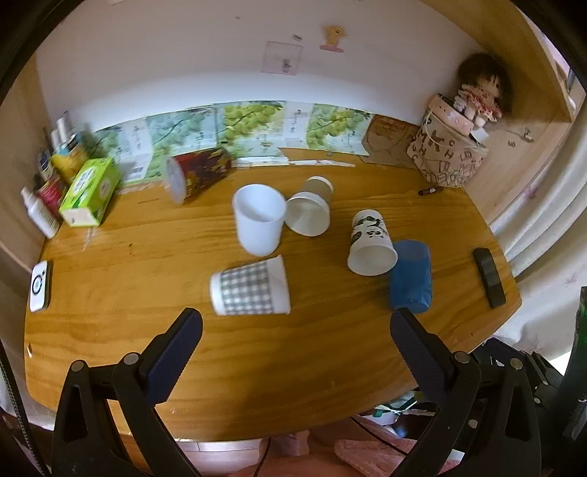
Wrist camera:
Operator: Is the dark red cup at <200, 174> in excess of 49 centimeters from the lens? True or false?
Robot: false
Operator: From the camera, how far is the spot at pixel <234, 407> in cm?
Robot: In camera coordinates, the spot at pixel <234, 407> has a depth of 21.3 centimeters.
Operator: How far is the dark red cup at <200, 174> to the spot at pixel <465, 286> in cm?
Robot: In the real scene, the dark red cup at <200, 174> and the spot at pixel <465, 286> are separated by 53.9 centimeters, point to point.
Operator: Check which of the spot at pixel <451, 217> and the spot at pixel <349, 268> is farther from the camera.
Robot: Of the pair the spot at pixel <451, 217> and the spot at pixel <349, 268>, the one farther out is the spot at pixel <451, 217>.
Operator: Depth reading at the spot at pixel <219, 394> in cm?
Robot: The spot at pixel <219, 394> lies at roughly 21.8 centimeters from the camera.
